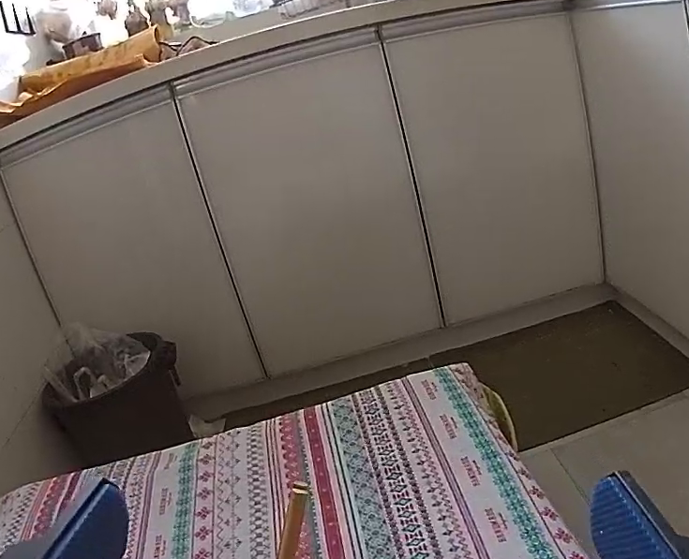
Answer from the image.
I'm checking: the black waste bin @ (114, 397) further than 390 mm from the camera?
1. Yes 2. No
1
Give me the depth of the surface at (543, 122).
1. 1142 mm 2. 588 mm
1
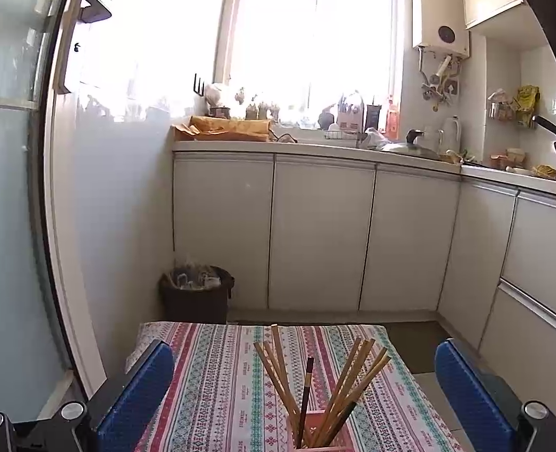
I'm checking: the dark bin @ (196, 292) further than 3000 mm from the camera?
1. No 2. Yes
1
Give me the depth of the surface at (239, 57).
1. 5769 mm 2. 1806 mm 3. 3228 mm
2
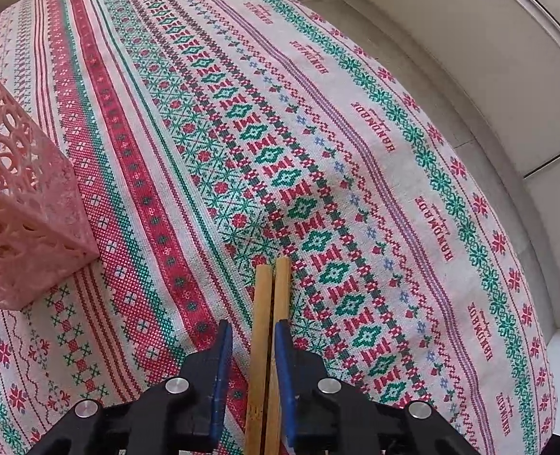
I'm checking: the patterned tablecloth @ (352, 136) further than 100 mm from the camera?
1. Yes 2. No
1
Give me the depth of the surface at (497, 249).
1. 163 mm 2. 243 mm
1
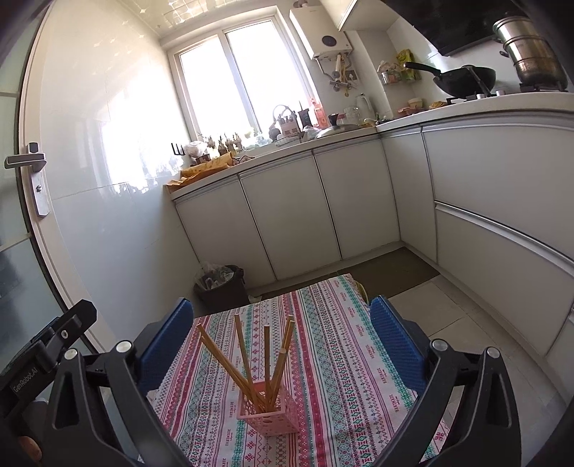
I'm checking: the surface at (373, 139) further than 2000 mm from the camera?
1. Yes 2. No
2
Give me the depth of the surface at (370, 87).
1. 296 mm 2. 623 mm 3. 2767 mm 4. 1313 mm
4
